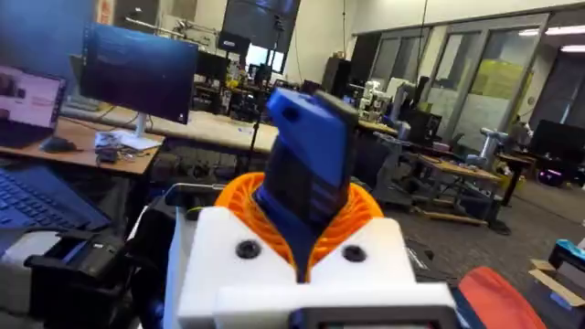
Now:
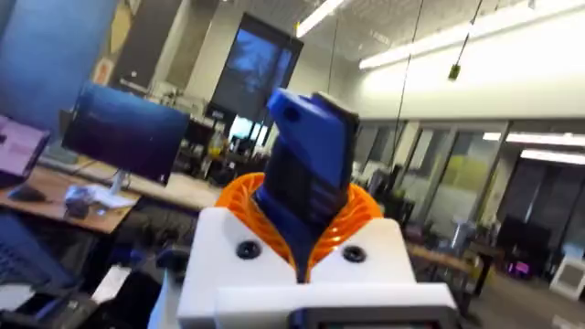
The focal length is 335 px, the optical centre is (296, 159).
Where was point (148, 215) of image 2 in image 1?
[177, 154]
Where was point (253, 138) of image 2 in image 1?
[269, 64]
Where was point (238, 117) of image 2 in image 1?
[252, 45]
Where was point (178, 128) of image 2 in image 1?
[189, 65]
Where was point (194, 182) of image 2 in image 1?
[215, 117]
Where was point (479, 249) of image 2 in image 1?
[510, 158]
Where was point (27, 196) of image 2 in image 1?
[58, 147]
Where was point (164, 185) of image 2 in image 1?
[185, 123]
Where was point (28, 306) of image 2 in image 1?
[56, 250]
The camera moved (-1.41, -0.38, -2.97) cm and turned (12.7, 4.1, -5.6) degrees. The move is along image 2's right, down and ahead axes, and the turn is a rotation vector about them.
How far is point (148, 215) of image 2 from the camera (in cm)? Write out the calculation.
In image 1: (177, 154)
Lens distortion: small
With the camera's turn undone = (177, 154) rotated by (-12.7, -4.1, 5.6) degrees = (144, 217)
Parallax in x = 144 - 148 = -4 px, too small to triangulate
Estimated depth: about 350.4 cm
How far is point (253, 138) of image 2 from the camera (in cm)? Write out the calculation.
In image 1: (269, 64)
Lens distortion: small
With the camera's turn undone = (269, 64) rotated by (-12.7, -4.1, 5.6) degrees = (252, 137)
Parallax in x = 252 - 253 = -1 px, too small to triangulate
Estimated depth: about 693.3 cm
